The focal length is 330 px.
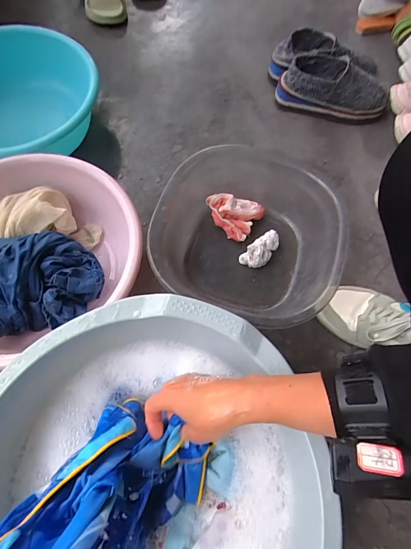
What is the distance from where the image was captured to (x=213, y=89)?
2.484 feet

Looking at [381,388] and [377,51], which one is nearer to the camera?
[381,388]

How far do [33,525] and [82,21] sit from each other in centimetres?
95.5

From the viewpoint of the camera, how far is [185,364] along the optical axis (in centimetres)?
44.6

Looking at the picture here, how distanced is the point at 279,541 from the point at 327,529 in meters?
0.079

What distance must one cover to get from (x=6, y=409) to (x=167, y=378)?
0.624ft

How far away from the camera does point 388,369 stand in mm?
259

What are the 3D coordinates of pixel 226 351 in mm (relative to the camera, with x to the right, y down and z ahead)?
(27, 102, 430)

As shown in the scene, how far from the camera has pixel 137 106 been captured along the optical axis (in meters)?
0.715

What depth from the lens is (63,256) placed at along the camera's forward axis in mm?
512

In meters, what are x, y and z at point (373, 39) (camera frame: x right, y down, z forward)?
(0.444, -0.621, 0.865)

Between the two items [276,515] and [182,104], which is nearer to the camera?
[276,515]

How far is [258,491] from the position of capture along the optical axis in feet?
1.247

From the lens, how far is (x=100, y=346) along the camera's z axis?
416 mm

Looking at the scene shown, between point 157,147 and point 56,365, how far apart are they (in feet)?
1.562

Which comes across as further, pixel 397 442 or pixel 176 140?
pixel 176 140

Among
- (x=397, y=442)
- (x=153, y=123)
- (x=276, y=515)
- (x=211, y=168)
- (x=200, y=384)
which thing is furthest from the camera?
(x=153, y=123)

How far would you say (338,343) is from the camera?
1.785 ft

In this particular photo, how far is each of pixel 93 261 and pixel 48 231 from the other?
0.088 meters

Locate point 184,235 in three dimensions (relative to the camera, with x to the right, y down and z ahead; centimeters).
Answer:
(-3.8, -7.1, 59.0)

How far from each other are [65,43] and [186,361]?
2.068 feet

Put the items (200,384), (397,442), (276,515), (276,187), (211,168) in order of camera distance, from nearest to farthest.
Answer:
(397,442), (200,384), (276,515), (211,168), (276,187)

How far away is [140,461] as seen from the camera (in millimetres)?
361
